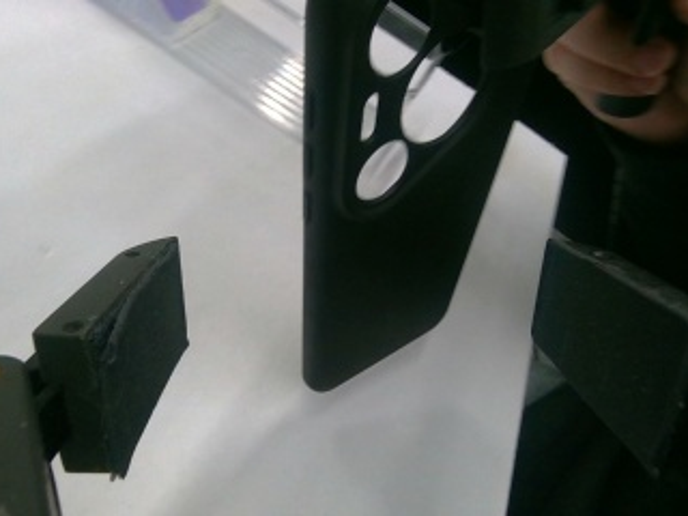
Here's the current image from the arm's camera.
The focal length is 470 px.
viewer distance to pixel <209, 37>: 339 millimeters
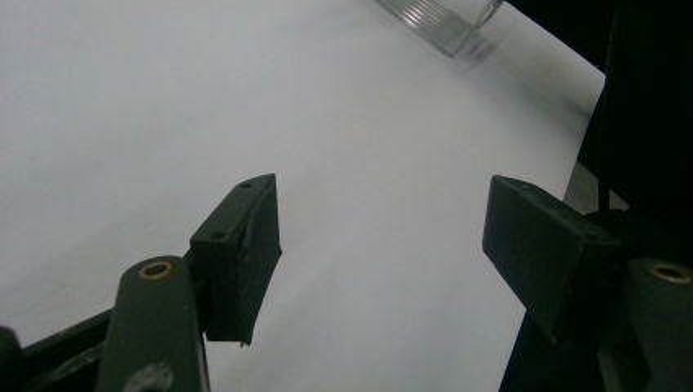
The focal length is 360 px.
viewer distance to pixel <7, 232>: 146 millimeters
